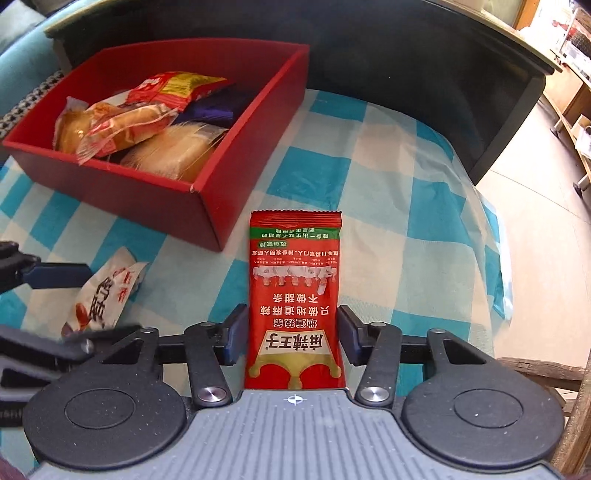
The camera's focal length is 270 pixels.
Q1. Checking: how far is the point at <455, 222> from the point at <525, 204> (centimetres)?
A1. 66.4

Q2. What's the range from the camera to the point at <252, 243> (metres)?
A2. 0.157

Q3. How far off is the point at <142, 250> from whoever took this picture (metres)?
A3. 0.180

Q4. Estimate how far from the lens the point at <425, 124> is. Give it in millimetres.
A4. 255

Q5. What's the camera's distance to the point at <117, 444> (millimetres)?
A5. 35

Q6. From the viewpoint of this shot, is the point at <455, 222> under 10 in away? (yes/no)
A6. yes

